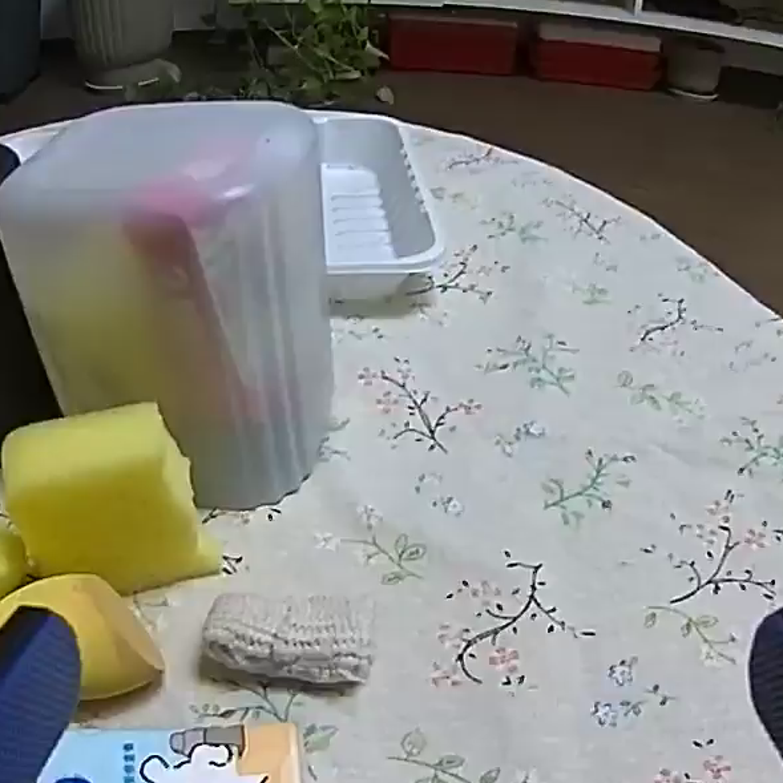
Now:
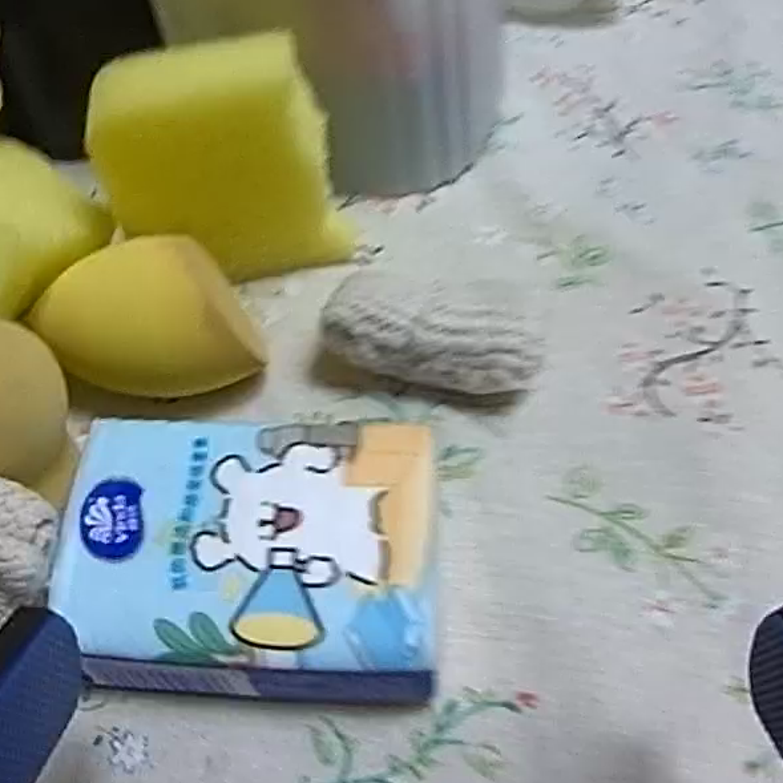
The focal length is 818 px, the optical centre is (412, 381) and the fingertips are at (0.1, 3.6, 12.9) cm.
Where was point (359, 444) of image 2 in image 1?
[245, 742]
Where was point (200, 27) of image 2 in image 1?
[81, 382]
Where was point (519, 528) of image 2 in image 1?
out of view
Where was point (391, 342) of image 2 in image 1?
[258, 653]
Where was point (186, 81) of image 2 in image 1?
[81, 453]
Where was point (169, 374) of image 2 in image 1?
[91, 684]
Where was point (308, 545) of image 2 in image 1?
out of view
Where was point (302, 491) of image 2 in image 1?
[209, 780]
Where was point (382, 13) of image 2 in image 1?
[228, 375]
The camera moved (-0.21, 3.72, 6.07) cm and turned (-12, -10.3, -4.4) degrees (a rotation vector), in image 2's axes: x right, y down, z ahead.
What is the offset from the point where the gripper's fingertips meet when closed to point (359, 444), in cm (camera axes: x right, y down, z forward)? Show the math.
Same point in image 1: (245, 742)
Lens distortion: too large to triangulate
Estimated depth ≈ 15.7 cm
Right of the camera = (x − centre x) × depth ÷ focal length = (359 − 412) × 15.7 ÷ 818 = -1.0 cm
Down from the camera = (y − centre y) × depth ÷ focal length = (444 − 381) × 15.7 ÷ 818 = 1.2 cm
Offset = (right, down, depth) − fingertips = (-1.0, 1.2, 15.7) − (0.1, 3.6, 12.9) = (-1.1, -2.4, 2.8) cm
If I closed now, would that point be between the fingertips? no
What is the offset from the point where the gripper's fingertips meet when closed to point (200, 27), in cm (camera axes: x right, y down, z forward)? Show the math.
Same point in image 1: (81, 382)
Lens distortion: too large to triangulate
Estimated depth ≈ 21.8 cm
Right of the camera ≈ -6.2 cm
Down from the camera ≈ -10.4 cm
Offset = (right, down, depth) − fingertips = (-6.2, -10.4, 21.8) − (0.1, 3.6, 12.9) = (-6.3, -14.0, 8.9) cm
If I closed now, would that point be between the fingertips? no
